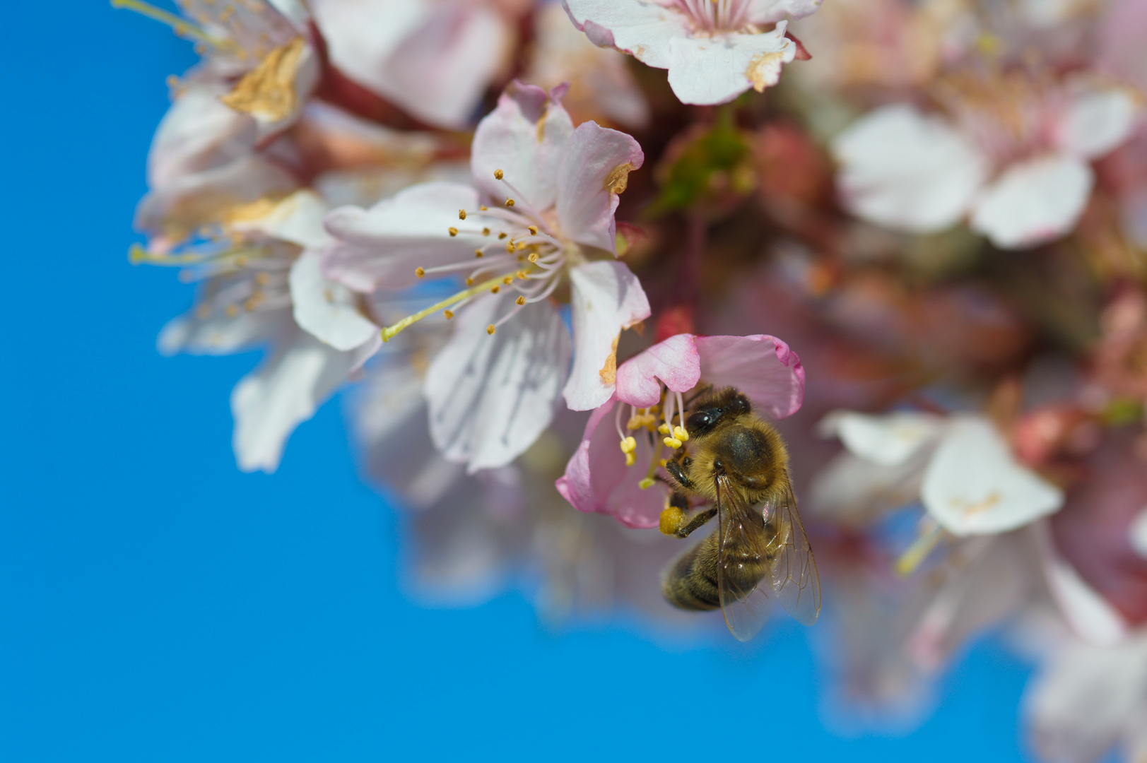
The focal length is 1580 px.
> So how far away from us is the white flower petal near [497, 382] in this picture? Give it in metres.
Somewhere near 0.094m.
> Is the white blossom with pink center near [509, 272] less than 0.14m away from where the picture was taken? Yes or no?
Yes
